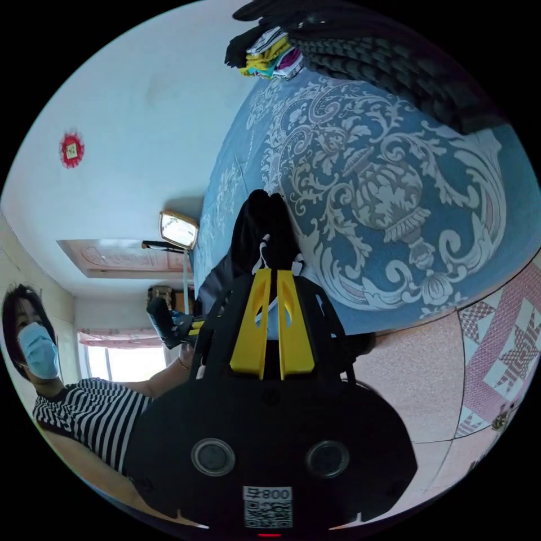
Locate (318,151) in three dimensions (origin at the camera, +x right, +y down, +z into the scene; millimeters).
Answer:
(64, -176, 179)

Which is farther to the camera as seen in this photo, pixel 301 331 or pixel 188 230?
pixel 188 230

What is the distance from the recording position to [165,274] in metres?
2.168

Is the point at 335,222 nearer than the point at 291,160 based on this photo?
Yes

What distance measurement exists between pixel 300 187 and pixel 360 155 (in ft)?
0.333

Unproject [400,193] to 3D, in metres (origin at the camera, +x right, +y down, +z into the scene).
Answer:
(0.111, -0.071, 0.099)

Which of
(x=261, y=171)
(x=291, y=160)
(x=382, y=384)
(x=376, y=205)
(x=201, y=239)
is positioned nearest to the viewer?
(x=376, y=205)

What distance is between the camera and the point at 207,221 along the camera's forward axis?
2.981ft

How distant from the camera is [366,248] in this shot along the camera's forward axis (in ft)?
0.439

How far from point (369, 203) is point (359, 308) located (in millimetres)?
104

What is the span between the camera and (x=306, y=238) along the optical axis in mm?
205

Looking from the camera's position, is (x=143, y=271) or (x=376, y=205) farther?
(x=143, y=271)

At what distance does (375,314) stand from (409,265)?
0.183ft

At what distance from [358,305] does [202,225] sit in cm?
116.6

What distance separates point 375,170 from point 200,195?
1.200 metres

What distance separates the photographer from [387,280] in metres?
0.116

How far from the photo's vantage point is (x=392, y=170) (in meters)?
0.101

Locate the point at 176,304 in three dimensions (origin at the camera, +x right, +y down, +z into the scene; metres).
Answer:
(-1.679, 0.511, 2.429)

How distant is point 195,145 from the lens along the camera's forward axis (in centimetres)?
67.8

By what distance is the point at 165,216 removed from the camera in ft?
3.329

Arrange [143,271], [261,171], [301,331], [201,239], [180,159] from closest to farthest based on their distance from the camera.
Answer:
[301,331] < [261,171] < [180,159] < [201,239] < [143,271]

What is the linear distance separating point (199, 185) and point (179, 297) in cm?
220.9

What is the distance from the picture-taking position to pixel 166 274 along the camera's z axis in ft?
7.153
